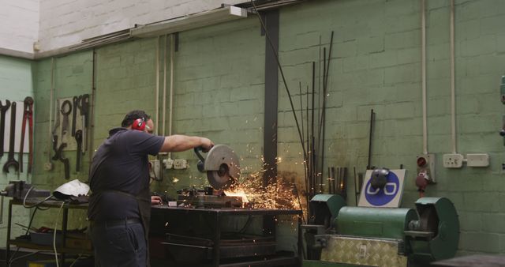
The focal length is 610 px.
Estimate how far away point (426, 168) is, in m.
3.900
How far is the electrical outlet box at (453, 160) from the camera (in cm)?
379.1
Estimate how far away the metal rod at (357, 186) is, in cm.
425.0
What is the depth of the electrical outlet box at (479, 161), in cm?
370.5
